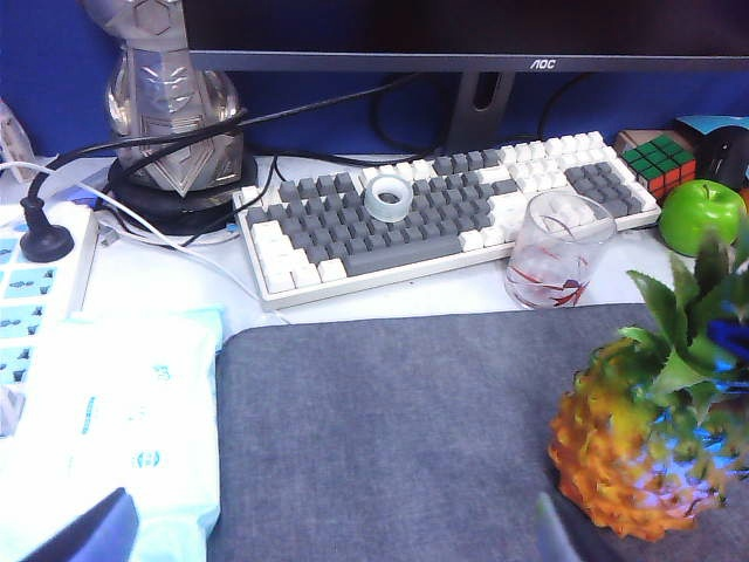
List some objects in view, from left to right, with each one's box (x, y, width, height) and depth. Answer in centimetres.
- white wipes package: [0, 309, 222, 253]; 33.1 cm
- white power strip: [0, 201, 97, 195]; 41.3 cm
- black power plug: [20, 197, 54, 65]; 43.8 cm
- black computer monitor: [184, 0, 565, 150]; 46.0 cm
- gray desk mat: [208, 304, 541, 258]; 36.9 cm
- white and gray keyboard: [239, 132, 421, 177]; 48.9 cm
- white tape roll: [364, 174, 49, 48]; 52.6 cm
- clear drinking glass: [504, 191, 113, 118]; 44.6 cm
- pineapple: [549, 221, 200, 320]; 27.8 cm
- rubik's cube: [621, 135, 74, 68]; 59.8 cm
- green apple: [659, 179, 88, 77]; 55.6 cm

